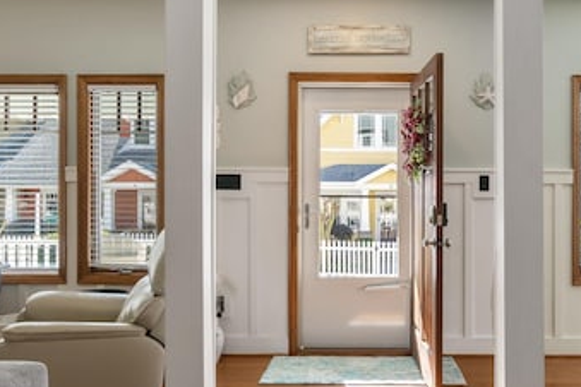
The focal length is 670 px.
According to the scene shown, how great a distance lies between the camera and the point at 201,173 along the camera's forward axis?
9.66 feet

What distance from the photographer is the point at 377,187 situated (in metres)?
4.88

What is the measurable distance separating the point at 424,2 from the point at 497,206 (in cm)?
226

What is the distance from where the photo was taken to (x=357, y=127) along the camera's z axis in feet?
16.0

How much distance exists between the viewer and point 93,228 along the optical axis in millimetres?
4887

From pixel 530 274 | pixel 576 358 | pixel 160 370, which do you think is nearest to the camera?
pixel 530 274

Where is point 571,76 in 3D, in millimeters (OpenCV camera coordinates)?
(2003, -836, 4631)

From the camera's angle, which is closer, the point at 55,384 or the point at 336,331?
the point at 55,384

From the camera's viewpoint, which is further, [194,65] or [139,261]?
[139,261]

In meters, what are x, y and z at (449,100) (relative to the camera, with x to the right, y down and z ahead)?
(1.14, -0.67, 4.70)

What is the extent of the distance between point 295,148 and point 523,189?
7.22 ft

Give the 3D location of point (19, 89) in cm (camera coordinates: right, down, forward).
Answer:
(-192, -74, 492)

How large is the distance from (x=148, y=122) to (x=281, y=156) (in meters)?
0.99

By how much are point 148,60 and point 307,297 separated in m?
2.05

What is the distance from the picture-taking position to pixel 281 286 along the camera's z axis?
4.81 meters

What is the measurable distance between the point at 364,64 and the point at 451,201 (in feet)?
3.81

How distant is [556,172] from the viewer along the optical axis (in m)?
4.64

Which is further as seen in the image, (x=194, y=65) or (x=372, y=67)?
(x=372, y=67)

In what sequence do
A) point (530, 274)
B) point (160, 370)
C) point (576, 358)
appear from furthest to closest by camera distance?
point (576, 358)
point (160, 370)
point (530, 274)

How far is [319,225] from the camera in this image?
4.91 meters

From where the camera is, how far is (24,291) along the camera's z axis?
4895 millimetres

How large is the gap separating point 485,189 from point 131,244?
256cm

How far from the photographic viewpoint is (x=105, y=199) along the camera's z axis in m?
4.91
